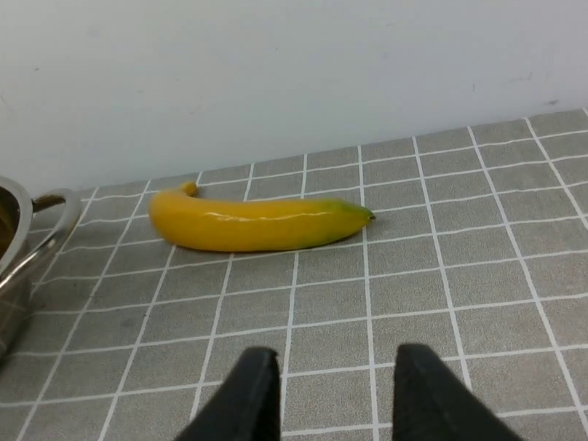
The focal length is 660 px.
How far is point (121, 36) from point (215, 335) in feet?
0.816

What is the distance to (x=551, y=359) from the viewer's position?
0.290 metres

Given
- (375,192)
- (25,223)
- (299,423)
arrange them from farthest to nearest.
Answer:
(375,192) > (25,223) > (299,423)

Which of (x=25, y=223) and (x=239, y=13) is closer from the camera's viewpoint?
(x=25, y=223)

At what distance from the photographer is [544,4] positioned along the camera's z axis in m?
0.444

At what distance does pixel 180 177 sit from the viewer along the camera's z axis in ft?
1.748

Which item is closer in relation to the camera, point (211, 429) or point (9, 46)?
point (211, 429)

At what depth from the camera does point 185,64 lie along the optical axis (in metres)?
0.481

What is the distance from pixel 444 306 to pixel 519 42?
22.8cm

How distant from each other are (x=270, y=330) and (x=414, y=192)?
0.153m

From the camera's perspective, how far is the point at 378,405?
277mm

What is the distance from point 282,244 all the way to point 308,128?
0.154 m

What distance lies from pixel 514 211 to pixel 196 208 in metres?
0.189

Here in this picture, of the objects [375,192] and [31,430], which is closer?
[31,430]

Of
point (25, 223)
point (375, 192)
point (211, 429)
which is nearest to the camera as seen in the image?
point (211, 429)

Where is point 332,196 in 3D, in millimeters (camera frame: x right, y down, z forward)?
(26, -16, 447)

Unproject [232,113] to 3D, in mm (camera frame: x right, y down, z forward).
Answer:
(-47, -82, 504)

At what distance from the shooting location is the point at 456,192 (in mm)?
420

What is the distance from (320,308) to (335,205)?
6.8 centimetres

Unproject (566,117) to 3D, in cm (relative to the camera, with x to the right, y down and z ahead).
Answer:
(19.5, -7.4, 47.3)

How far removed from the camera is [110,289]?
388 millimetres

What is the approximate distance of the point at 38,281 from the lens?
41.2 centimetres

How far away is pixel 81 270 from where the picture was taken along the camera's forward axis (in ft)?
1.363
